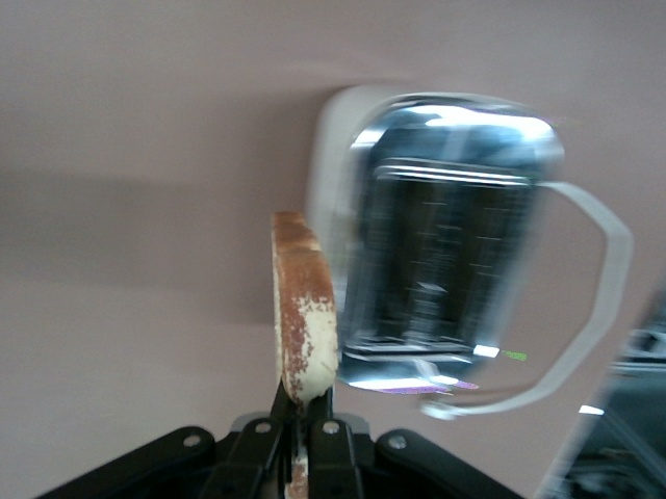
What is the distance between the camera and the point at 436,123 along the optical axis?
0.879ft

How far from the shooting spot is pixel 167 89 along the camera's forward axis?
389 mm

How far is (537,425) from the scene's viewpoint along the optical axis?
0.699 meters

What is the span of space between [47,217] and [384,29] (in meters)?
0.398

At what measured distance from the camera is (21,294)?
44.4 cm

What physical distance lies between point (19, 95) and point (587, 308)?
753 millimetres

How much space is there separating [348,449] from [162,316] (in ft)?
1.431

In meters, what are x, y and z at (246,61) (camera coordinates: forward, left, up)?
(0.392, 0.088, 0.186)

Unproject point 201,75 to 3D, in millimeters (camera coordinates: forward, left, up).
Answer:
(390, 131, 171)

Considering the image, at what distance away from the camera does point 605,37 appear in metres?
0.446

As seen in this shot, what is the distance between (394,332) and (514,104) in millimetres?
305

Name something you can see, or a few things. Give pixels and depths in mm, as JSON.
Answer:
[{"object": "bread", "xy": [303, 312], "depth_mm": 125}]

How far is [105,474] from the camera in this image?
0.317 feet

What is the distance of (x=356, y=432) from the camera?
0.124 m

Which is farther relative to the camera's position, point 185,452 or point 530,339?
point 530,339

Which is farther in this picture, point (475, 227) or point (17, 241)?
point (17, 241)

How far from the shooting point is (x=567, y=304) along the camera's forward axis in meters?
0.597

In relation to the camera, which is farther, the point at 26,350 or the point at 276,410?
the point at 26,350
